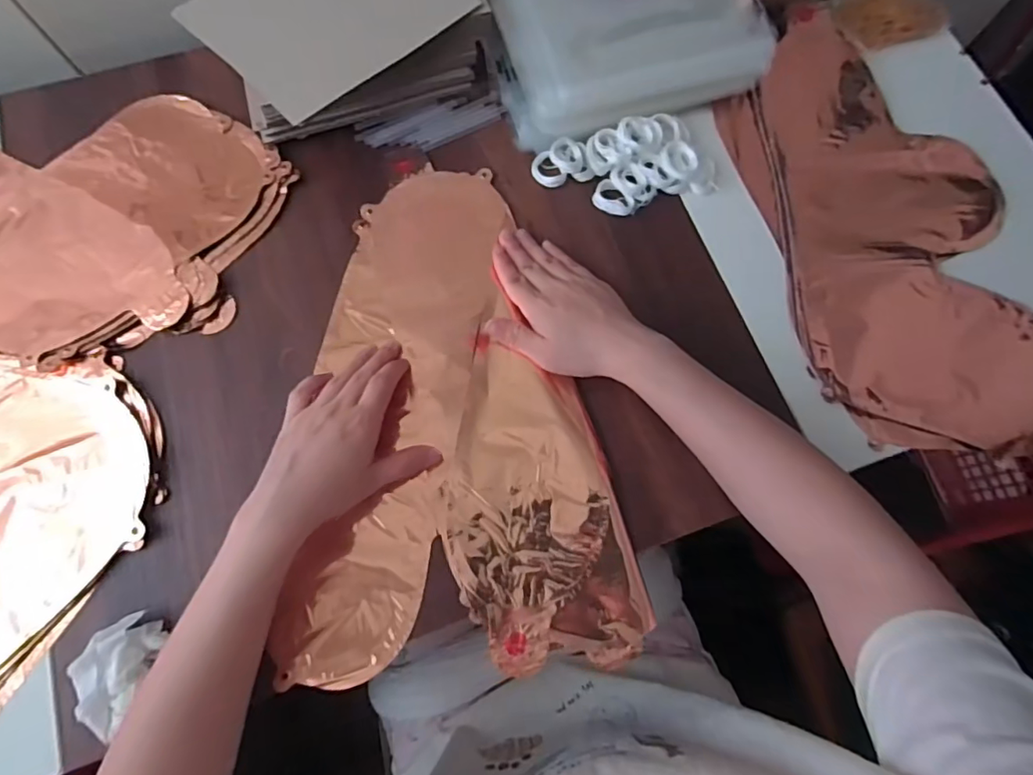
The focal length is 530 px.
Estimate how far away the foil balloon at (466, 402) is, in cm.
41.4
